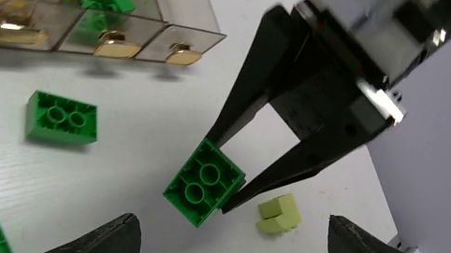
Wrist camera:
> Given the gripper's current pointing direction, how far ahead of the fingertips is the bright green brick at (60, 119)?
about 13.8 cm
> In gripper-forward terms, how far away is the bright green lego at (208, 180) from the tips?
about 5.9 cm
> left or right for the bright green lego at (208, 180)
left
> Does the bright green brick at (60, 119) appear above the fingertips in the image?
yes
